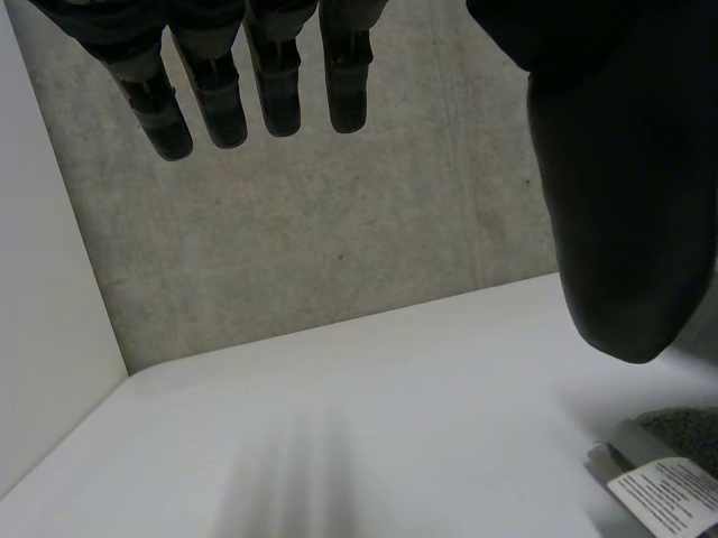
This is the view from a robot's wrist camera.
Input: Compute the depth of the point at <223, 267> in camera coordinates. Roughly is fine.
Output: That's 0.66 m.
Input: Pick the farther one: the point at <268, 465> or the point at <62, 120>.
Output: Probably the point at <62, 120>.
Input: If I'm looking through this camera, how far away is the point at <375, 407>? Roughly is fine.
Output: That's 0.40 m.
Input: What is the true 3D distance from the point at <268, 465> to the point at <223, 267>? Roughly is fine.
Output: Just about 0.38 m.
